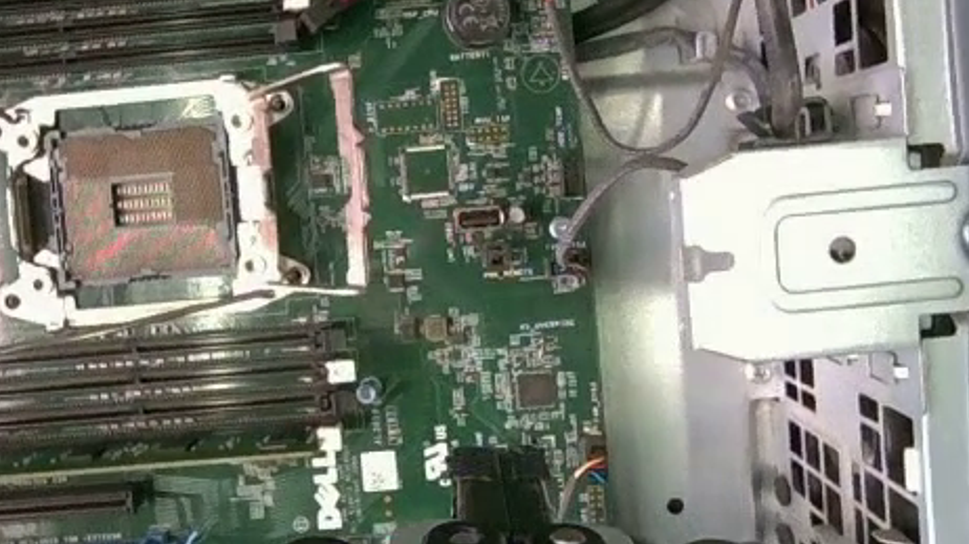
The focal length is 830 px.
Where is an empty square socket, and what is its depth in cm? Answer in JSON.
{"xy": [128, 206], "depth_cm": 26.9}
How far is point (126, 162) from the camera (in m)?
0.268
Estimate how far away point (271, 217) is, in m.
0.259
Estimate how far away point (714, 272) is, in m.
0.190
